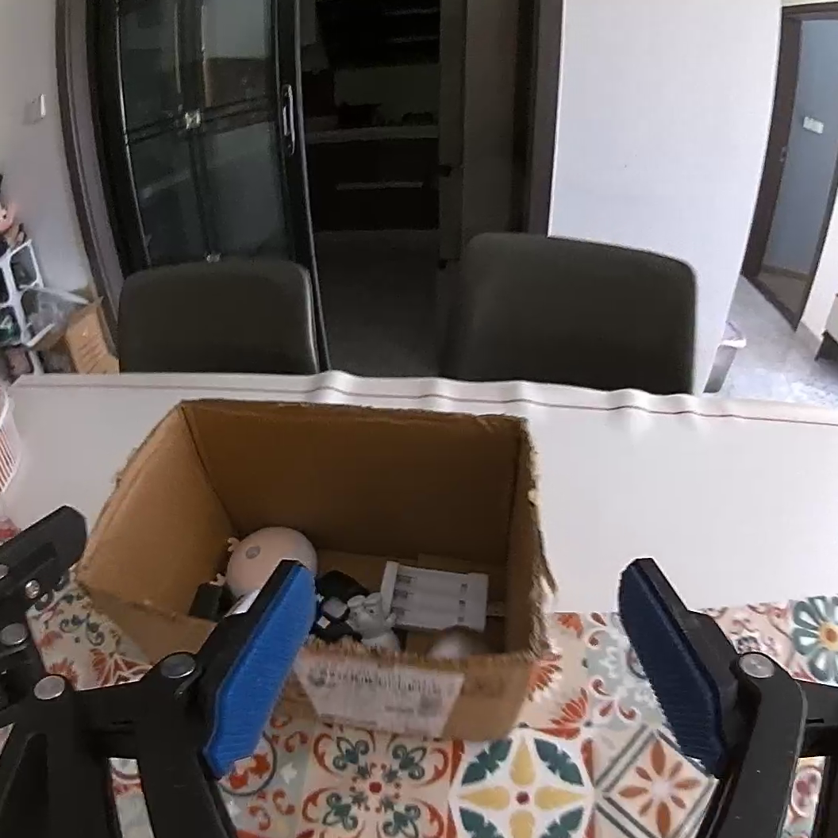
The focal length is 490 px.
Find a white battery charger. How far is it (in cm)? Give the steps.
Location: (436, 593)
Endpoints: (378, 592), (488, 607)
Apparent span = √((488 − 378)² + (607 − 592)²) = 111 px
Actual span ≈ 7.6 cm
Distance = focal length × actual span ÷ apparent span = 490 × 7.6 ÷ 111 = 33.5 cm
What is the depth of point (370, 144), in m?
2.684
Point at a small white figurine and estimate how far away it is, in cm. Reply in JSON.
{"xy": [376, 617], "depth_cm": 30.9}
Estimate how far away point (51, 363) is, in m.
1.344
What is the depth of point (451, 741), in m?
0.273
